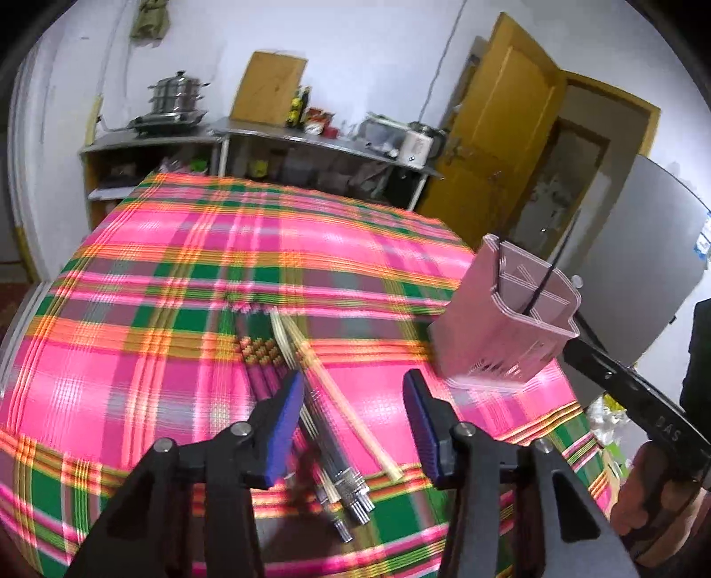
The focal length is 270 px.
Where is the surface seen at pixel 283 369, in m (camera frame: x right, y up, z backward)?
(-0.060, -0.056, -0.233)

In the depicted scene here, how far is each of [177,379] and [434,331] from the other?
0.287 m

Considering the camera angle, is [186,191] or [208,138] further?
[208,138]

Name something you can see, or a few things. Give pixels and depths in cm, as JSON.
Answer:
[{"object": "plaid tablecloth", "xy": [156, 289], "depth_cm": 24.4}, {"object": "pink holder", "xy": [502, 329], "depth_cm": 22.5}, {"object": "black chopstick", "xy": [538, 290], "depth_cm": 24.8}]

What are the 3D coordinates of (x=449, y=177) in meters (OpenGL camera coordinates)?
(0.584, 0.761, -1.417)

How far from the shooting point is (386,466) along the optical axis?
0.190 meters

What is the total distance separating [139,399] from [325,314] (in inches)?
8.18

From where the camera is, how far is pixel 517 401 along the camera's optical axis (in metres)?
0.284

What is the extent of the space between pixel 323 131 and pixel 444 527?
1600 mm

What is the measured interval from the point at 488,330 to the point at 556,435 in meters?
0.206

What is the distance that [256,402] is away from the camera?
20.2 centimetres

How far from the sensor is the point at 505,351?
24.6 cm

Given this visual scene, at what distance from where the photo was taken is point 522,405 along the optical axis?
28.1 centimetres

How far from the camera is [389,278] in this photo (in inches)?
15.38

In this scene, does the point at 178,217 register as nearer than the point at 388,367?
No

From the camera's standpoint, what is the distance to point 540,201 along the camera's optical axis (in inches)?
112.73

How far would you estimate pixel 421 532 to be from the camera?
0.153 metres

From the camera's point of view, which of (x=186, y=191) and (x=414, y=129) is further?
(x=414, y=129)
